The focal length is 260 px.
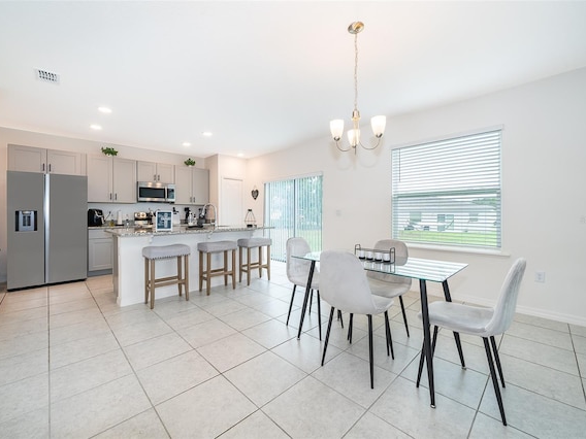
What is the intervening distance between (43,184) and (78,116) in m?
1.21

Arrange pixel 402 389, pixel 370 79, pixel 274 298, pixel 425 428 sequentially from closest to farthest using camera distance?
pixel 425 428 → pixel 402 389 → pixel 370 79 → pixel 274 298

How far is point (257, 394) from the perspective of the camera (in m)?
1.71

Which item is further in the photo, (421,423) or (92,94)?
(92,94)

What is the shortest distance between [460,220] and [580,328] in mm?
1538

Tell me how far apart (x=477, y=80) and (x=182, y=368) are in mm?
4135

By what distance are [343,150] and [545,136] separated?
7.96ft

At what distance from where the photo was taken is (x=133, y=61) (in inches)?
101

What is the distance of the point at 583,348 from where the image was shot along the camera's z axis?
2332 millimetres

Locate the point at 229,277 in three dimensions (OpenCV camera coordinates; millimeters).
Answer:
(-1110, 1012, 4488)

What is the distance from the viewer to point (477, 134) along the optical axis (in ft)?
11.2

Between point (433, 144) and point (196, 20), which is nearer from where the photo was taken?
point (196, 20)

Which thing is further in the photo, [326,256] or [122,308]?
[122,308]

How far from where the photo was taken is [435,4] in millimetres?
1928

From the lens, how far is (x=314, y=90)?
10.6 feet

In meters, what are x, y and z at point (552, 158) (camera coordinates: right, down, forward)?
(2.84, -0.67, 2.94)

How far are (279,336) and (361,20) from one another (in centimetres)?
283

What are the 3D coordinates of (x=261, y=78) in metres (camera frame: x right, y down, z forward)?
(-0.36, -1.59, 2.94)

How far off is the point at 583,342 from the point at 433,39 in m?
3.05

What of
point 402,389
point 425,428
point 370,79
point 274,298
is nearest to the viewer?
point 425,428

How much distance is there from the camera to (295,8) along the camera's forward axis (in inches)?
76.5

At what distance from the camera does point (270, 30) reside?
85.5 inches

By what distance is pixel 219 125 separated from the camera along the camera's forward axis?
443cm
